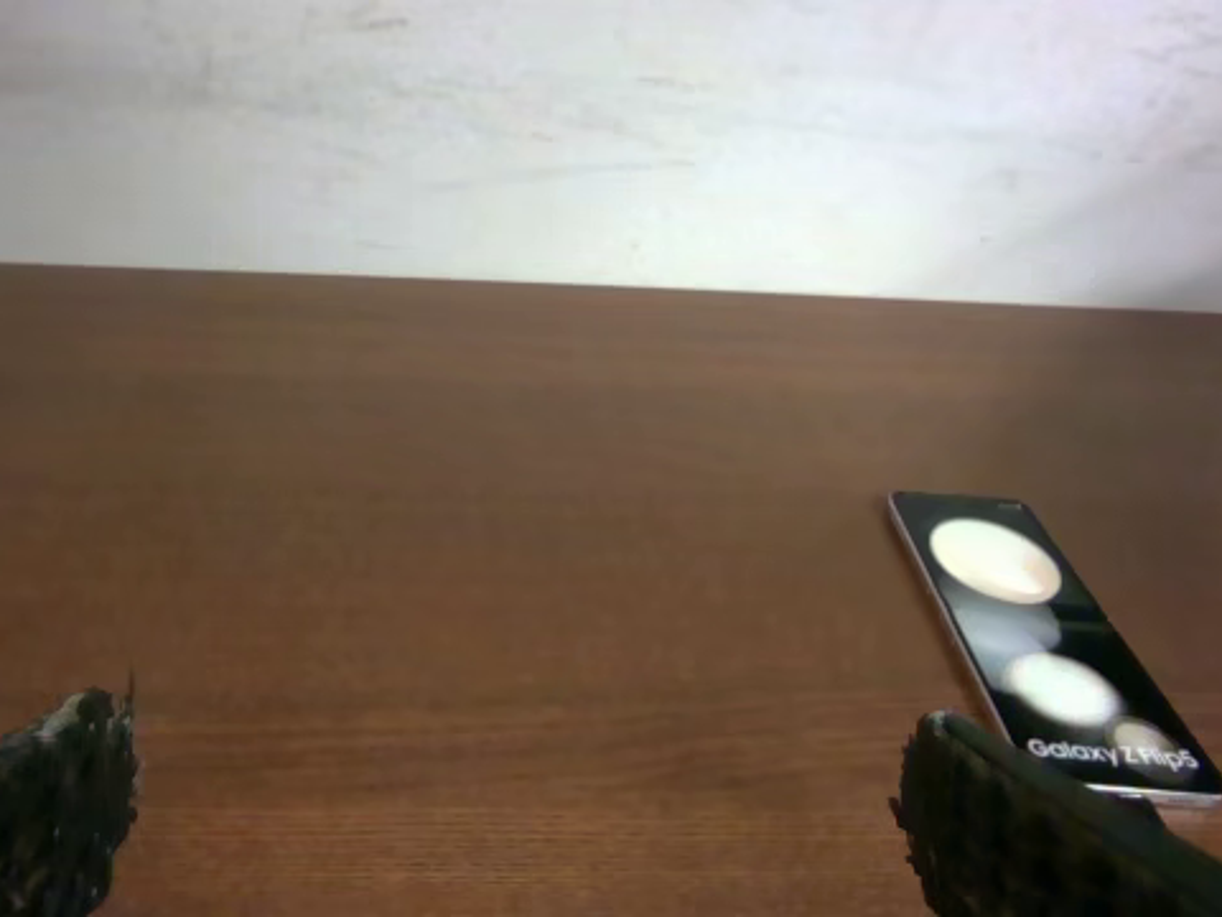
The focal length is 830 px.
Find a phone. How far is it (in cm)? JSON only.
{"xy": [1083, 711], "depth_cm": 31.2}
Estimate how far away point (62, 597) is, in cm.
33.6
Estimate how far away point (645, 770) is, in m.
0.287
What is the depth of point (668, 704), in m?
0.312
